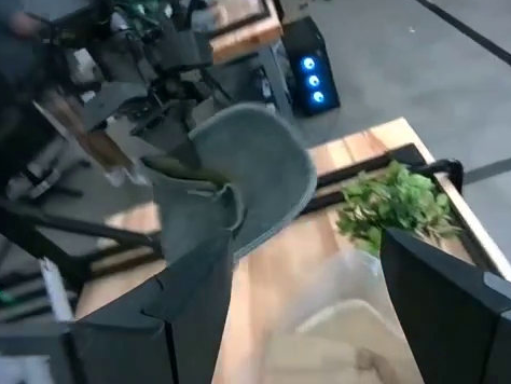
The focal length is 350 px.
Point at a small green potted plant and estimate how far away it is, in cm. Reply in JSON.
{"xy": [396, 206], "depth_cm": 47.0}
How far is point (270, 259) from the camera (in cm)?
63.8
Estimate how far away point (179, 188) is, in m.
0.394
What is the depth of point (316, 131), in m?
2.247
